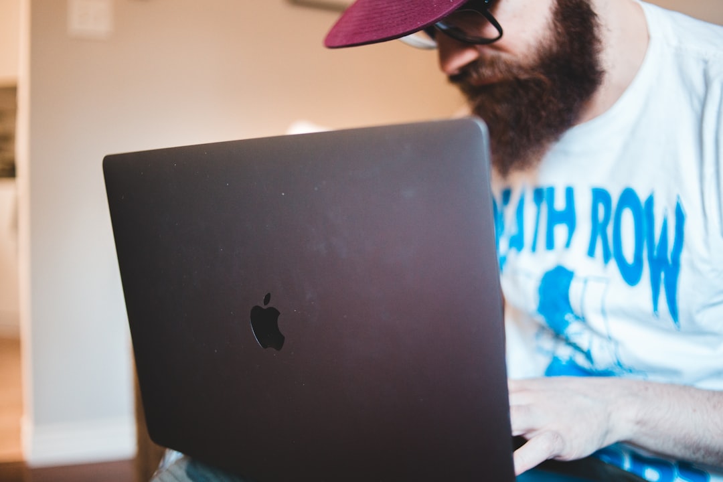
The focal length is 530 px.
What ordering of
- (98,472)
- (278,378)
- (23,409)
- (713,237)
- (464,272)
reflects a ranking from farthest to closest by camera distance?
(23,409), (98,472), (713,237), (278,378), (464,272)

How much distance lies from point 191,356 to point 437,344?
271mm

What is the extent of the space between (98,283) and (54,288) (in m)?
0.14

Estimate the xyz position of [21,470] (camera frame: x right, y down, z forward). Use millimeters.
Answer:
(-1129, 762, 1772)

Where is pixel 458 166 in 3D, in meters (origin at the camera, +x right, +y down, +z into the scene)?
(0.06, -0.05, 0.35)

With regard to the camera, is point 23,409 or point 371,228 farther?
point 23,409

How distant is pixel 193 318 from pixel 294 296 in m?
0.14

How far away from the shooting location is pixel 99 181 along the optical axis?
5.91ft

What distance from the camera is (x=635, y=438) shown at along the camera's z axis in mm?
600

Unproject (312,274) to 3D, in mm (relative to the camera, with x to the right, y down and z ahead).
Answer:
(-39, 26, 422)

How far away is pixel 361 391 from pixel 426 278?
0.11m

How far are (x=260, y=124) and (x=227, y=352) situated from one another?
5.11ft

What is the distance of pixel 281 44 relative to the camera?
1.93 m

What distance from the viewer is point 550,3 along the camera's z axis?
776 mm

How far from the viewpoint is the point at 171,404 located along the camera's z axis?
58 cm

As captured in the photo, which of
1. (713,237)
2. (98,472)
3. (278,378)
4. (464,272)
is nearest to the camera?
(464,272)

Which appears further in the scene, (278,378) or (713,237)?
(713,237)

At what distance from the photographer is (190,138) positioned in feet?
6.23

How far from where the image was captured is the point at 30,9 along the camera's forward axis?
1703mm

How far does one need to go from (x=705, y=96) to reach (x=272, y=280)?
0.63m

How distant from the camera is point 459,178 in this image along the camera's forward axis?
1.16 feet

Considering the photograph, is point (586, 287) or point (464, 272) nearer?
point (464, 272)

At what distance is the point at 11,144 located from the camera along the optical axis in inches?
160
